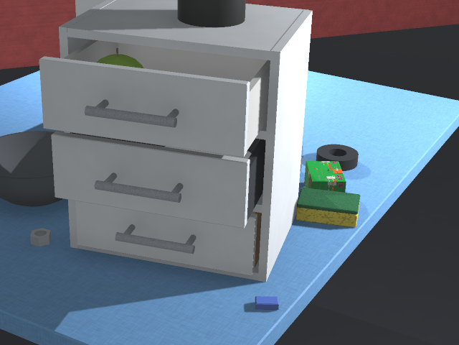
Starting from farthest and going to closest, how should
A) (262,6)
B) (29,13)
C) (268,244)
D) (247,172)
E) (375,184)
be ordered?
(29,13)
(375,184)
(262,6)
(268,244)
(247,172)

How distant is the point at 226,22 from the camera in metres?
1.052

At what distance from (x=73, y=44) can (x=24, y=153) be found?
0.349 m

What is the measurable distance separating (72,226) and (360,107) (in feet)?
2.498

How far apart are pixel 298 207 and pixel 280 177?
0.549 feet

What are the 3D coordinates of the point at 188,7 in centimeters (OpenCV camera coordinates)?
(-5.1, -20.6, 104.9)

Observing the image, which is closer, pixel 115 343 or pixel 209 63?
pixel 115 343

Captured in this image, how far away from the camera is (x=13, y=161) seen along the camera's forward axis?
133.5 cm

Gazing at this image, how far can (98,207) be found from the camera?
43.52 inches

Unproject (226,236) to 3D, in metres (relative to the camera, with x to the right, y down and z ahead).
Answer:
(-0.003, 0.082, 1.070)

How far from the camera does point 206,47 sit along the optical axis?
38.85 inches

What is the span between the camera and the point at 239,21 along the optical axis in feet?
3.501

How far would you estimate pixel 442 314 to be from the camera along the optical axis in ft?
8.066

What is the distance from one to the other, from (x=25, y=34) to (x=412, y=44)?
2.259 metres

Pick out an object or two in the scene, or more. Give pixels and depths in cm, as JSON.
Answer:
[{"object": "box", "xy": [324, 176], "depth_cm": 130.2}]

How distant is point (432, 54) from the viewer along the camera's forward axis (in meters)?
4.828

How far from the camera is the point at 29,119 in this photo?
1.578 meters

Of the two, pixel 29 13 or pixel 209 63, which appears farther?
pixel 29 13
